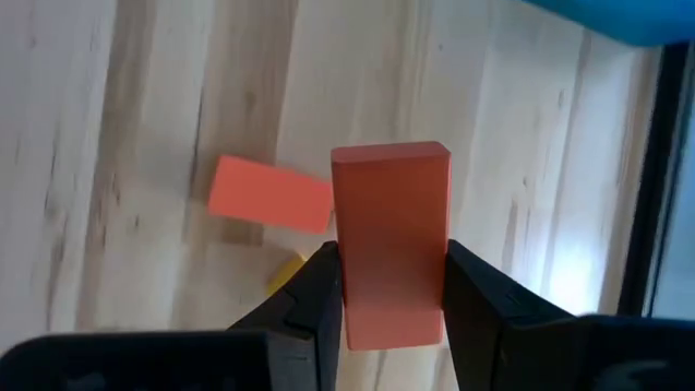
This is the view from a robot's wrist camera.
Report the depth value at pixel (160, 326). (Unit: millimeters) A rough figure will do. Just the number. 196
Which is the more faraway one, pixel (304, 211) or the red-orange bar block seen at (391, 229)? pixel (304, 211)
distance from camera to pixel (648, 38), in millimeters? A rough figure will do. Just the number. 270
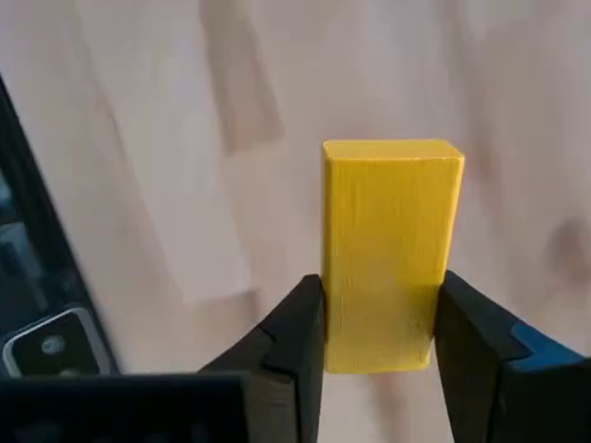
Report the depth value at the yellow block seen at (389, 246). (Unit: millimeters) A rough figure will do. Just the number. 85
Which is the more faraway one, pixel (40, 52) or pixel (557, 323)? pixel (40, 52)
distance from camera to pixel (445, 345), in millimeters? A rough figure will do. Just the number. 75
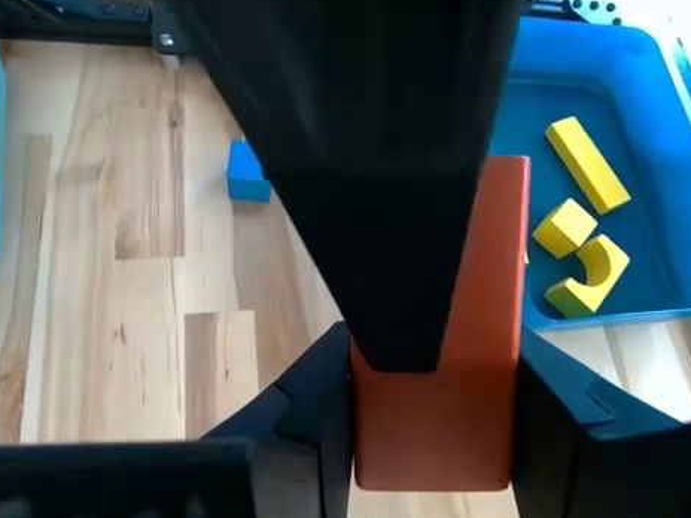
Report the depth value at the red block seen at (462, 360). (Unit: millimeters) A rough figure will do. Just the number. 79
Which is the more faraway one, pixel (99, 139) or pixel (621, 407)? pixel (99, 139)
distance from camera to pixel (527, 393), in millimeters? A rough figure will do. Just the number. 77
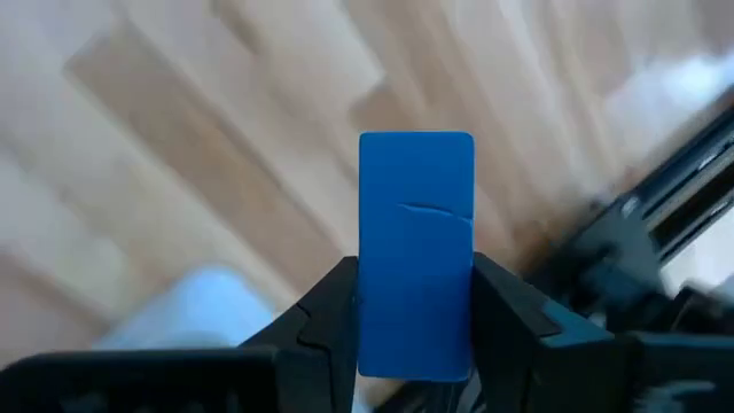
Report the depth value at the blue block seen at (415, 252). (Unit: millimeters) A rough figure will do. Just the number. 92
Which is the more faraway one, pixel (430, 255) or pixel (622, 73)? pixel (622, 73)
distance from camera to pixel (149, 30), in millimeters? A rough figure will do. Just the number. 186
